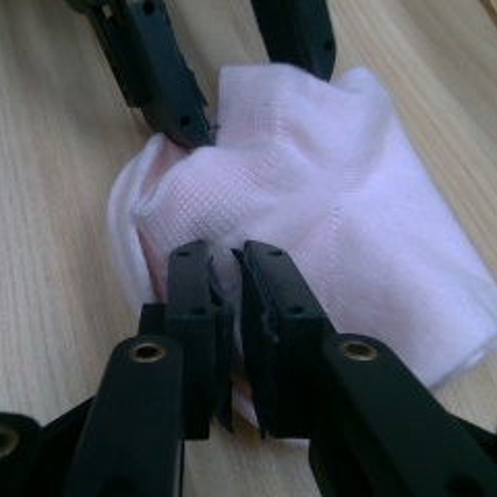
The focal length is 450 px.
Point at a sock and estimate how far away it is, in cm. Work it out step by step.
Location: (336, 208)
Edge pixels: (131, 161), (473, 246)
Apparent span = √((473 − 131)² + (246 − 161)²) = 352 px
True span ≈ 7.6 cm
Distance = focal length × true span / apparent span = 450 × 7.6 / 352 = 9.7 cm
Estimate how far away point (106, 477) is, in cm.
4.7
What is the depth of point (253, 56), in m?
0.157
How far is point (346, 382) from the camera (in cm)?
6.1
